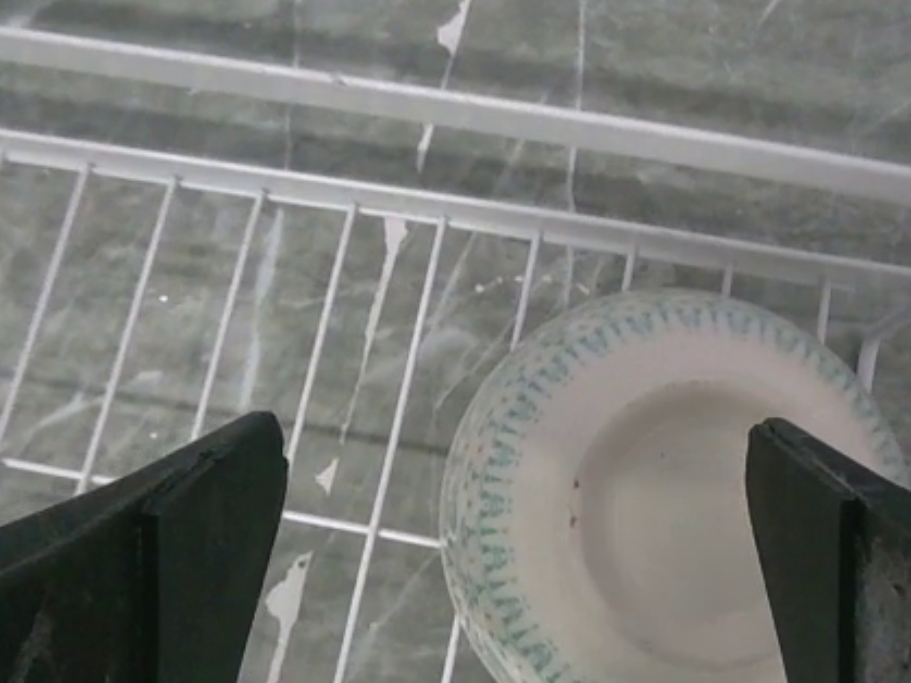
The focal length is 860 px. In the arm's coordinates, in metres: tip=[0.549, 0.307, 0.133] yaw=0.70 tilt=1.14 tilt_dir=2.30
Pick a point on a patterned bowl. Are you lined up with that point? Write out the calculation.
Patterned bowl: at (601, 555)
Spot straight below the gripper: (536, 441)
Gap right in the image ≈ 0.013 m
Gap up in the image ≈ -0.022 m
Image right, in the arm's axes = (cos(yaw), sin(yaw)) = (cos(0.70), sin(0.70)) = (0.765, 0.644)
Image up, in the arm's axes = (-sin(yaw), cos(yaw)) = (-0.644, 0.765)
Move = gap right × image right + gap up × image up = 0.013 × (0.765, 0.644) + (-0.022) × (-0.644, 0.765) = (0.024, -0.008) m
New position = tip + move = (0.549, 0.307) + (0.024, -0.008) = (0.573, 0.299) m
Length of the move = √(0.024² + (-0.008)²) = 0.025 m
Lined up (within 0.02 m)? 0.025 ≥ 0.02, so no
